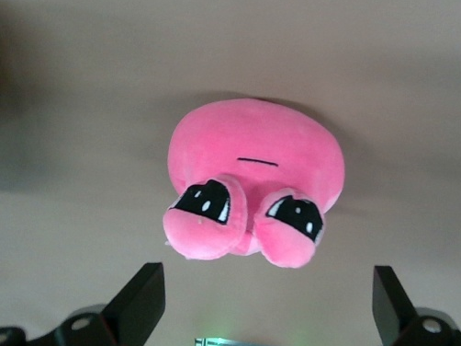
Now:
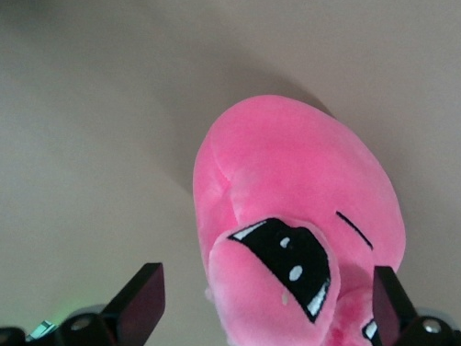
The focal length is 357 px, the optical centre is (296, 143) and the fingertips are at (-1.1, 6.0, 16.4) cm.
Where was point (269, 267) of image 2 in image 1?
[189, 211]
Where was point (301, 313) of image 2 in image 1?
[214, 223]
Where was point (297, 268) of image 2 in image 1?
[206, 202]
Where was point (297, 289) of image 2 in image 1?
[209, 212]
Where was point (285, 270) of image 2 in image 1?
[199, 207]
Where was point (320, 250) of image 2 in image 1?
[220, 185]
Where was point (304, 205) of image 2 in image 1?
[215, 167]
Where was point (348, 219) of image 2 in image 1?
[247, 158]
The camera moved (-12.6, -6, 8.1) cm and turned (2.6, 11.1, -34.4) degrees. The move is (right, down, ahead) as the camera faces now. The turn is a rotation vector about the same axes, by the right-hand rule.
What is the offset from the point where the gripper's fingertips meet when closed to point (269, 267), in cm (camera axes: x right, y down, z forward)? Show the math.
Match in image 1: (189, 211)
Lens distortion: small
Corrected for the turn = (189, 211) rotated by (-2.6, -11.1, 34.4) degrees = (84, 133)
Disparity in x = 84 − 269 = -185 px
Pixels from centre = 84 − 296 = -212 px
Depth = (focal length × move right − pixels from centre × move ahead) ÷ disparity = (357 × (-12.6) − (-212) × 8.1) ÷ (-185) = (-4498.2 − (-1717.2)) ÷ (-185) = -2781 ÷ (-185) = 15.0 cm
Right of the camera = (x − centre x) × depth ÷ focal length = (269 − 296) × 15.0 ÷ 357 = -1.1 cm
Down from the camera = (y − centre y) × depth ÷ focal length = (267 − 143) × 15.0 ÷ 357 = 5.2 cm
From the fingertips = (right, down, depth) − fingertips = (-1.1, 5.2, 15.0) − (-1.1, 6.0, 16.4) = (0.0, -0.8, -1.4) cm
Between the fingers? yes
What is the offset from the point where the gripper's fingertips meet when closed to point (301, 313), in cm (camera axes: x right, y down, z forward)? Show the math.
Match in image 1: (214, 223)
Lens distortion: small
Corrected for the turn = (214, 223) rotated by (-2.6, -11.1, 34.4) degrees = (100, 159)
Disparity in x = 100 − 301 = -201 px
Pixels from centre = 100 − 296 = -196 px
Depth = (focal length × move right − pixels from centre × move ahead) ÷ disparity = (357 × (-12.6) − (-196) × 8.1) ÷ (-201) = (-4498.2 − (-1587.6)) ÷ (-201) = -2910.6 ÷ (-201) = 14.5 cm
Right of the camera = (x − centre x) × depth ÷ focal length = (301 − 296) × 14.5 ÷ 357 = 0.2 cm
Down from the camera = (y − centre y) × depth ÷ focal length = (313 − 143) × 14.5 ÷ 357 = 6.9 cm
From the fingertips = (right, down, depth) − fingertips = (0.2, 6.9, 14.5) − (-1.1, 6.0, 16.4) = (1.3, 0.9, -1.9) cm
Between the fingers? yes
